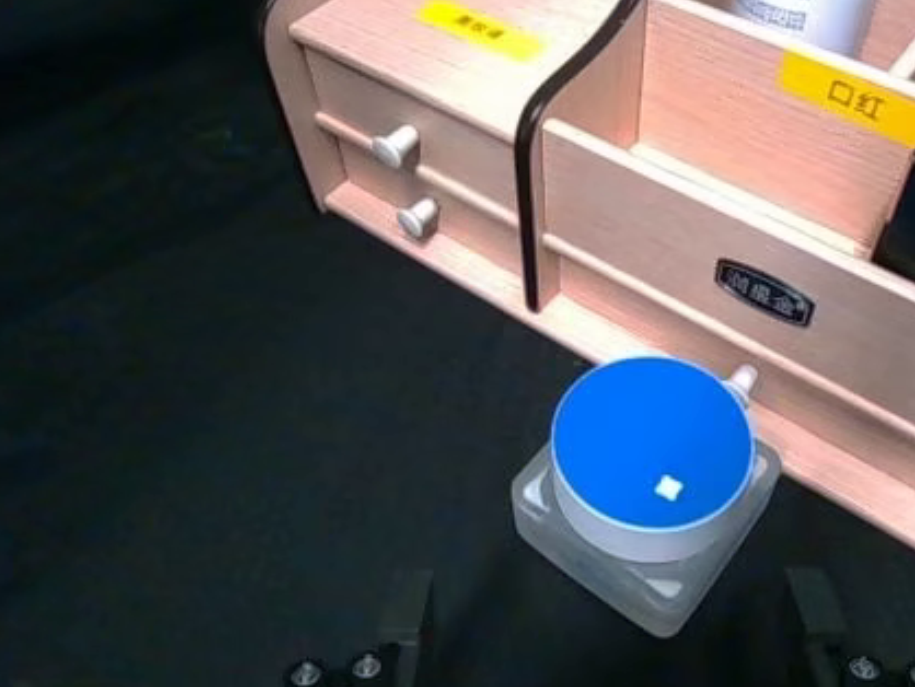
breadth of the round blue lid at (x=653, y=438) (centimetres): 5
